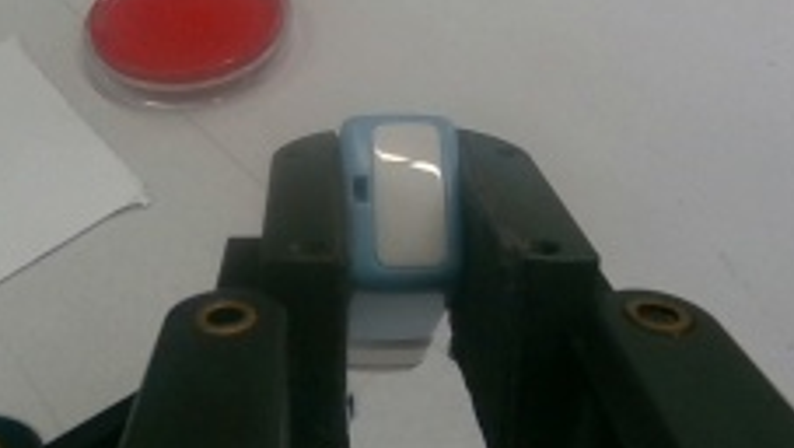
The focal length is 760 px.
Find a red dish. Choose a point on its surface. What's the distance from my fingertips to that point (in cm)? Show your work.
Where the fingertips would meet: pixel (387, 197), depth ≈ 11.2 cm
Red dish: pixel (187, 19), depth ≈ 29.6 cm
Forward = object depth - fingertip depth = 29.6 - 11.2 = 18.4 cm
Right of the fingertips ≈ -6.3 cm
Down from the fingertips ≈ -5.9 cm
Straight-line distance = √(forward² + right² + down²) = √(18.4² + (-6.3)² + (-5.9)²) = 20.3 cm
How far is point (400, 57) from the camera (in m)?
0.297
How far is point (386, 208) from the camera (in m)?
0.093
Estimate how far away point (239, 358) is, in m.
0.065
